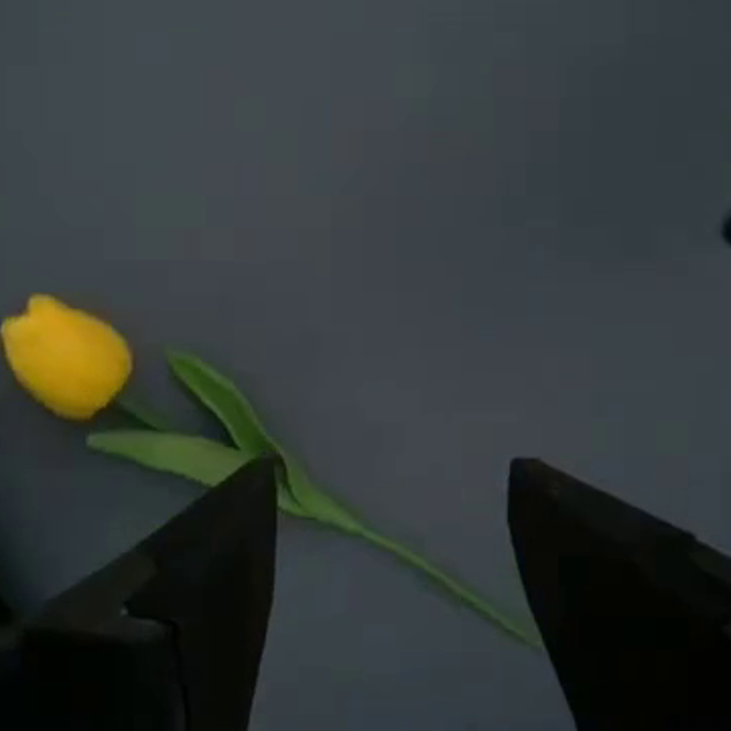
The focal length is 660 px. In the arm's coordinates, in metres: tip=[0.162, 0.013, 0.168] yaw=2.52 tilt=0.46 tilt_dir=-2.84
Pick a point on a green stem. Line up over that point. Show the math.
Green stem: pixel (405, 555)
Going straight down, the gripper lands at: (241, 424)
Offset right in the image ≈ 0.075 m
Offset up in the image ≈ -0.062 m
Image right, in the arm's axes = (cos(yaw), sin(yaw)) = (cos(2.52), sin(2.52)) = (-0.813, 0.582)
Image up, in the arm's axes = (-sin(yaw), cos(yaw)) = (-0.582, -0.813)
Move = offset right × image right + offset up × image up = 0.075 × (-0.813, 0.582) + (-0.062) × (-0.582, -0.813) = (-0.025, 0.094) m
New position = tip + move = (0.162, 0.013) + (-0.025, 0.094) = (0.137, 0.107) m
Distance to move = √((-0.025)² + 0.094²) = 0.097 m
Lined up already (within 0.02 m)? 0.097 ≥ 0.02, so no
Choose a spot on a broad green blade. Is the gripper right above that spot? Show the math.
Broad green blade: pixel (202, 378)
Going straight down, the gripper lands at: (241, 424)
Offset right in the image ≈ -0.016 m
Offset up in the image ≈ 0.019 m
Image right, in the arm's axes = (cos(yaw), sin(yaw)) = (cos(2.52), sin(2.52)) = (-0.813, 0.582)
Image up, in the arm's axes = (-sin(yaw), cos(yaw)) = (-0.582, -0.813)
Move = offset right × image right + offset up × image up = -0.016 × (-0.813, 0.582) + 0.019 × (-0.582, -0.813) = (0.002, -0.025) m
New position = tip + move = (0.162, 0.013) + (0.002, -0.025) = (0.164, -0.012) m
Distance to move = √(0.002² + (-0.025)²) = 0.025 m
Lined up (within 0.02 m)? 0.025 ≥ 0.02, so no
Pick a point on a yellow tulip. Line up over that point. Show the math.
Yellow tulip: pixel (68, 352)
Going straight down, the gripper lands at: (241, 424)
Offset right in the image ≈ -0.066 m
Offset up in the image ≈ 0.029 m
Image right, in the arm's axes = (cos(yaw), sin(yaw)) = (cos(2.52), sin(2.52)) = (-0.813, 0.582)
Image up, in the arm's axes = (-sin(yaw), cos(yaw)) = (-0.582, -0.813)
Move = offset right × image right + offset up × image up = -0.066 × (-0.813, 0.582) + 0.029 × (-0.582, -0.813) = (0.037, -0.062) m
New position = tip + move = (0.162, 0.013) + (0.037, -0.062) = (0.199, -0.049) m
Distance to move = √(0.037² + (-0.062)²) = 0.072 m
Lined up already (within 0.02 m)? 0.072 ≥ 0.02, so no
